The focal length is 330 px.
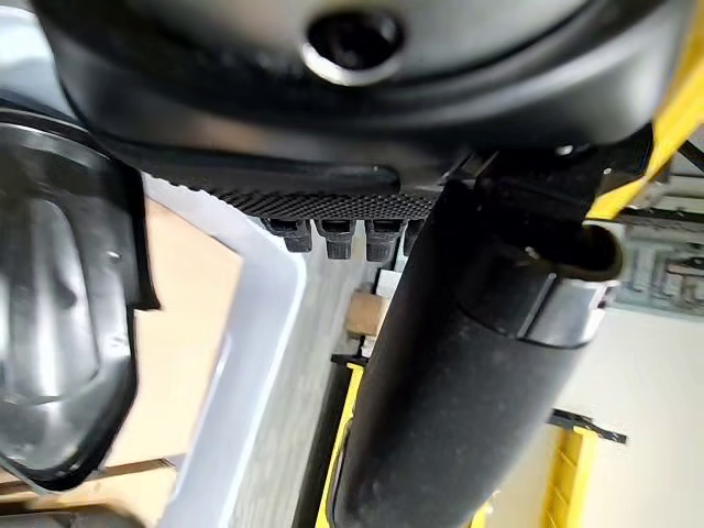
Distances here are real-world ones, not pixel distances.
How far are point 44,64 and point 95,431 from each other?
0.32 meters

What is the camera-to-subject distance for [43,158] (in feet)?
0.81

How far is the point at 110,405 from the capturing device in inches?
13.12

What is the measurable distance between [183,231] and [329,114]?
1.366 feet

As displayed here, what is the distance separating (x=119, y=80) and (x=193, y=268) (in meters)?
0.42

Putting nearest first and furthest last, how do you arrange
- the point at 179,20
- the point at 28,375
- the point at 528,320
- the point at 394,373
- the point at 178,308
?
the point at 179,20, the point at 528,320, the point at 394,373, the point at 28,375, the point at 178,308

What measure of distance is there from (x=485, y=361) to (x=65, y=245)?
0.35 metres

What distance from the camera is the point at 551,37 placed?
4.0 cm

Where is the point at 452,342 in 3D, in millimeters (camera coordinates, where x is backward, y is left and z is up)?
(-71, -18, -14)

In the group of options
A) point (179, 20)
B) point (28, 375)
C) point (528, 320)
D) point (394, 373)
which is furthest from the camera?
point (28, 375)

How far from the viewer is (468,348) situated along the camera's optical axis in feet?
0.23

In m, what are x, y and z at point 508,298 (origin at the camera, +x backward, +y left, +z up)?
(-0.060, -0.025, -0.004)

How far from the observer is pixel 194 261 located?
16.81 inches

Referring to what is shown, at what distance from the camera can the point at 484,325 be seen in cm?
6.5

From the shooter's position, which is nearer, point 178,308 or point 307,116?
point 307,116

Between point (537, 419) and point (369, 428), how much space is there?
0.140 ft

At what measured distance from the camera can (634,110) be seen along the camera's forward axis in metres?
0.04

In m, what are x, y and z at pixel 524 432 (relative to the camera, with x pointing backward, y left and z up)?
(-0.078, -0.036, -0.036)

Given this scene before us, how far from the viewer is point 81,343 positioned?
0.984 feet

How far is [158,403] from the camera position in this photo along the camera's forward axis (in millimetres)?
415

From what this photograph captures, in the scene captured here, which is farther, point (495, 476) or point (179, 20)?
point (495, 476)

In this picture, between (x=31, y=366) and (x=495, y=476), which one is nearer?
(x=495, y=476)

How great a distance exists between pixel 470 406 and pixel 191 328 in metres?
0.45
